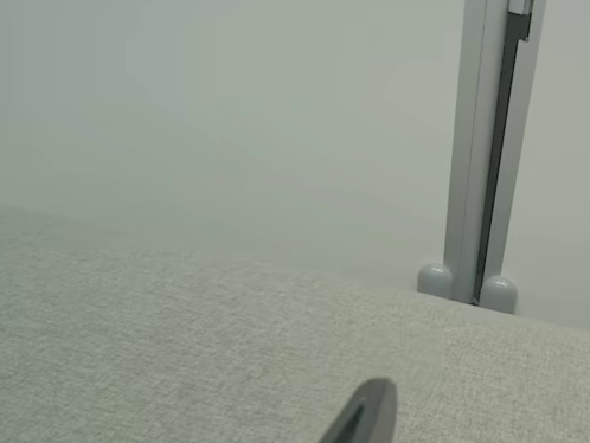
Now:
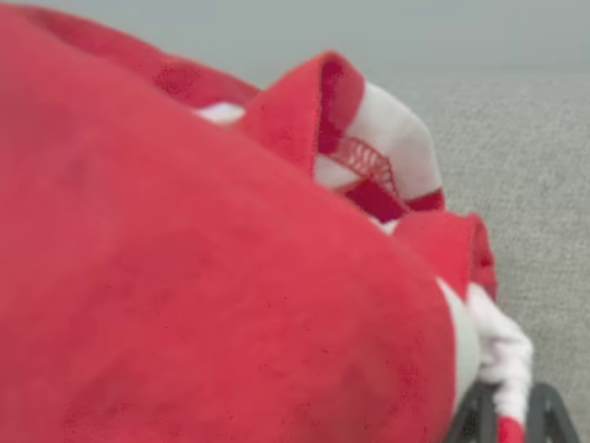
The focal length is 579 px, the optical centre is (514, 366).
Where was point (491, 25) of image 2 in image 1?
[322, 208]
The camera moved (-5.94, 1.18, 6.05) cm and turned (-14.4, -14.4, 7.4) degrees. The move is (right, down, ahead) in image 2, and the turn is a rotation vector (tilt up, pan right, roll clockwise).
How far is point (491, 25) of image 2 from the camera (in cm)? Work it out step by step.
Match in image 1: (322, 208)
Lens distortion: small
Corrected for the turn = (322, 208) rotated by (14.4, 14.4, -7.4) degrees = (434, 70)
Disparity in x = 434 − 491 = -57 px
Pixels from centre = 434 − 514 = -80 px
Depth = (focal length × move right − pixels from centre × move ahead) ÷ disparity = (579 × (-5.94) − (-80) × 6.05) ÷ (-57) = (-3439.26 − (-484)) ÷ (-57) = -2955.26 ÷ (-57) = 51.8 cm
